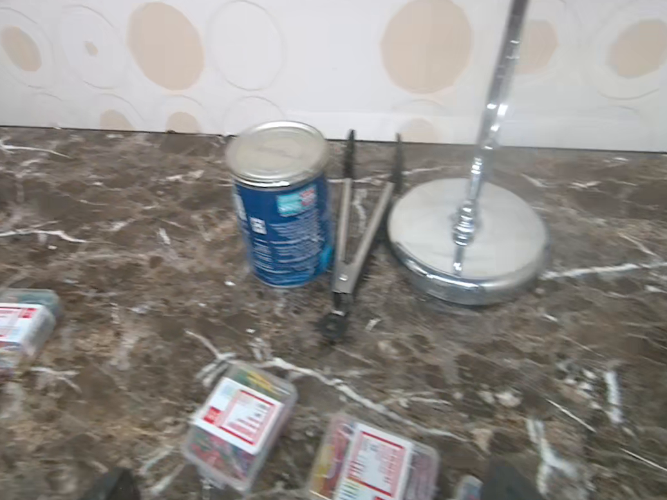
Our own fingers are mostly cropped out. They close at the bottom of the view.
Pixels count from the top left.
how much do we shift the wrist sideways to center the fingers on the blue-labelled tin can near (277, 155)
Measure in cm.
2.6 left

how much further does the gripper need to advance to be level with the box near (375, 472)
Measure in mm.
110

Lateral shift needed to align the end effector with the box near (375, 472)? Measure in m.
0.039 right

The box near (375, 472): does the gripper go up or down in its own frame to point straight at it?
down

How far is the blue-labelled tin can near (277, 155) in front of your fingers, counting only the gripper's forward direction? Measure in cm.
27.3

